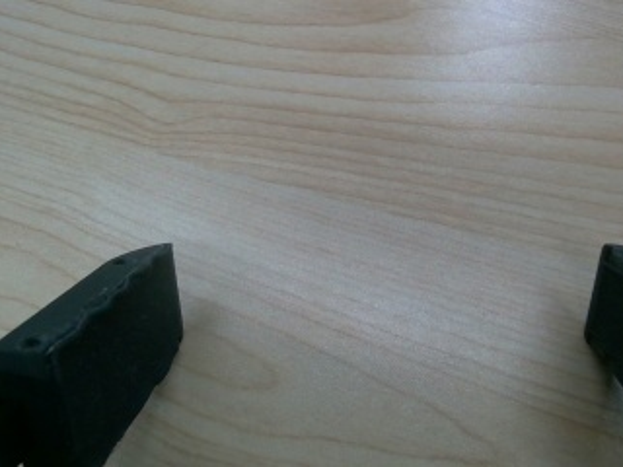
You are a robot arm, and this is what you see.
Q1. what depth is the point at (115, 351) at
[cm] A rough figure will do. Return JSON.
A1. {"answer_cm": 7}

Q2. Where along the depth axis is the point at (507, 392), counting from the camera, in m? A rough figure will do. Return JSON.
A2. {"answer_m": 0.09}

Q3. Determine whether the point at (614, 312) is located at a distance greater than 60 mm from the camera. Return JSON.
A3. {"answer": true}

